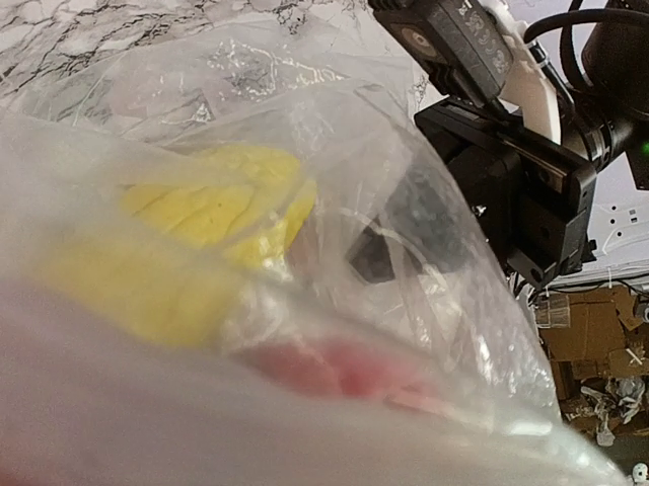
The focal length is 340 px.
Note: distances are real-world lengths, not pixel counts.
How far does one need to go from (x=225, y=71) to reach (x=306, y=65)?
0.07 meters

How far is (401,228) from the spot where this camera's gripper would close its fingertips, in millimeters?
83

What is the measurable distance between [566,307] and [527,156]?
2.516 ft

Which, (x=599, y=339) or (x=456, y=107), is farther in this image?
(x=599, y=339)

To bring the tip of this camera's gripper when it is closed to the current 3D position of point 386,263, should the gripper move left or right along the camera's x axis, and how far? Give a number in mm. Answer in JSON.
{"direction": "right", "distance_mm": 23}

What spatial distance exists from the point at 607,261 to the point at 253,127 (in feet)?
2.55

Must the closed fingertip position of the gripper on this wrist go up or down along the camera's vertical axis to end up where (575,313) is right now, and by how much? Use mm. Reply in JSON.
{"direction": "down", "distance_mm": 379}

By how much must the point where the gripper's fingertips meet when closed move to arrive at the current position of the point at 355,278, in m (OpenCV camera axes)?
(0.010, -0.041, 0.054)

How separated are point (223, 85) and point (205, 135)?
0.105ft

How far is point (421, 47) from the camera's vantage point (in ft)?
0.34

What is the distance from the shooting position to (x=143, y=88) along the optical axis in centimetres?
11.3

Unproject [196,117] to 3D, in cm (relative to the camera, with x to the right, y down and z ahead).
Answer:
(-5.8, -5.7, 13.2)

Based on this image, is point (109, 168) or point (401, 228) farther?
point (401, 228)

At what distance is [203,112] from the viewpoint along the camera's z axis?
0.14 meters

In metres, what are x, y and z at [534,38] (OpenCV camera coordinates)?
(0.071, -0.073, 0.089)

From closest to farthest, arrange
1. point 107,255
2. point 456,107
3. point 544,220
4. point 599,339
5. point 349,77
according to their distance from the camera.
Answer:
point 107,255 < point 544,220 < point 456,107 < point 349,77 < point 599,339

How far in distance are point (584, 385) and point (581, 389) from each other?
46 mm

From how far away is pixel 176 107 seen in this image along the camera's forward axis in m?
0.12

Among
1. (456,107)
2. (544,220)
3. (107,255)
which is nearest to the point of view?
(107,255)

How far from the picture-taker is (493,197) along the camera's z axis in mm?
133

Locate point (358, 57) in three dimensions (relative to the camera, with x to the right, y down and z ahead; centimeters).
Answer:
(2.3, -16.0, 25.3)

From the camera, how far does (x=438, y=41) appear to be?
0.298ft

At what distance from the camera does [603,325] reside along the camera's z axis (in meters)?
1.83

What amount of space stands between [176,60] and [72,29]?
0.05 metres

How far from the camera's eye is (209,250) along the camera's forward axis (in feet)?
0.34

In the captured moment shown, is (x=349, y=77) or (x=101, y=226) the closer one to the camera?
(x=101, y=226)

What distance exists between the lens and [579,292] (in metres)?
0.62
